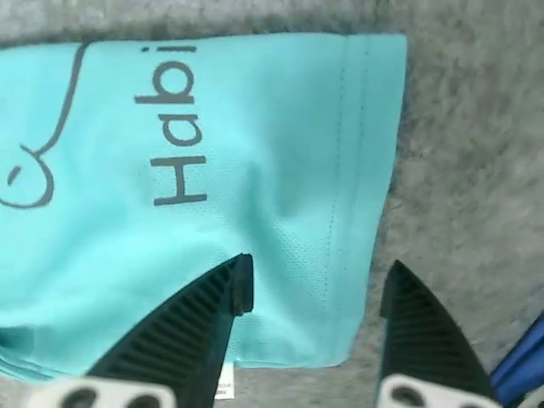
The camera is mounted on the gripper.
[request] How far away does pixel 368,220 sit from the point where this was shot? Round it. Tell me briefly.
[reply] Pixel 368,220 sits about 15 cm away.
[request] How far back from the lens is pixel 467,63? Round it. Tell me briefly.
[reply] It's 13 cm away.
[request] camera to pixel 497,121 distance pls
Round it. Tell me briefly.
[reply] Around 13 cm.
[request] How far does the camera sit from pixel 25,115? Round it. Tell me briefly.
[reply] I'd estimate 13 cm.
